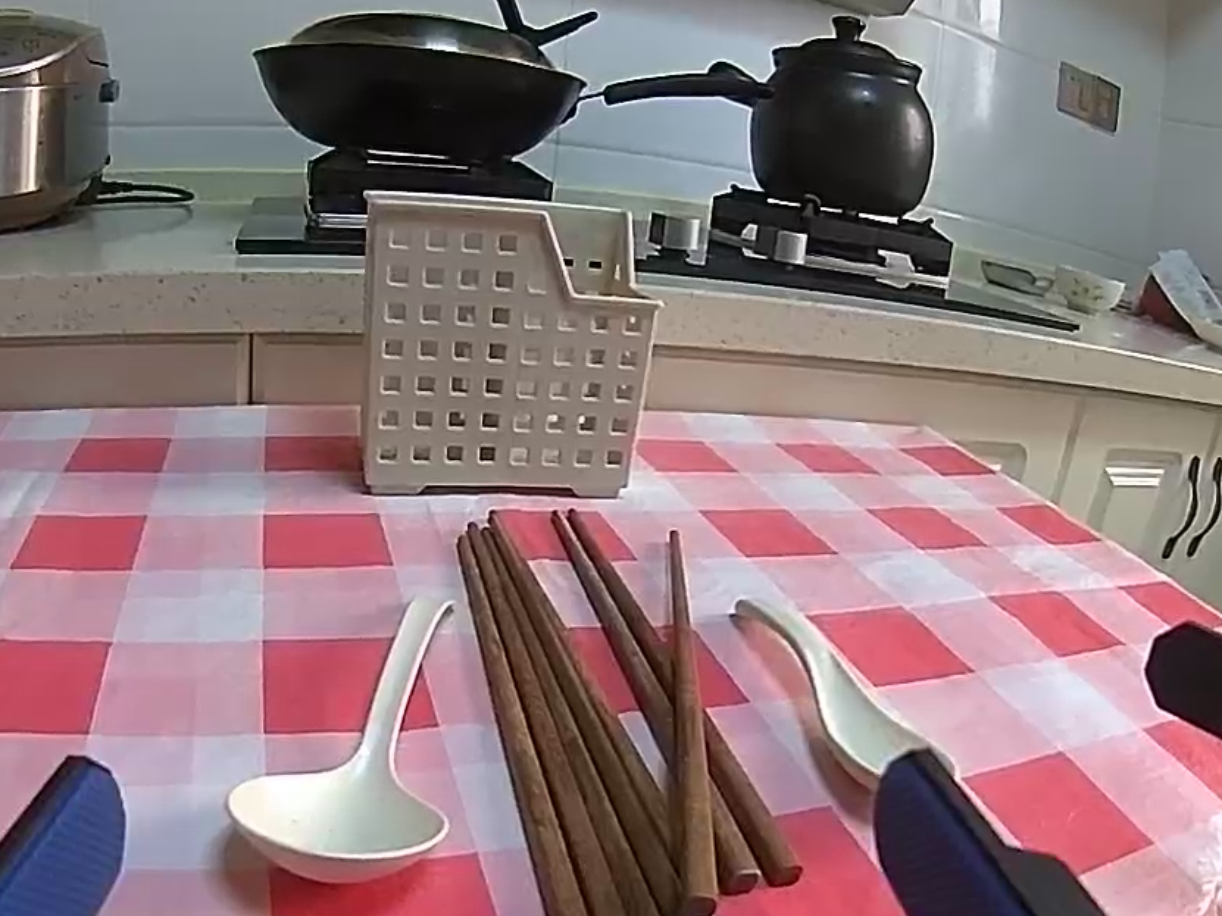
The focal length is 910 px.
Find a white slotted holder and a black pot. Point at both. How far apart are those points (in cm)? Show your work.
White slotted holder: at (506, 322), depth ≈ 43.8 cm
Black pot: at (841, 130), depth ≈ 83.5 cm
Difference in the image plane ≈ 46.4 cm
Depth difference = 83.5 − 43.8 = 39.7 cm
Distance = √(difference in the image plane² + depth difference²) = √(46.4² + 39.7²) = 61.1 cm
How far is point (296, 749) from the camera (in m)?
0.268
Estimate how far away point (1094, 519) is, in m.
0.827
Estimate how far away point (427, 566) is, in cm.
39.3
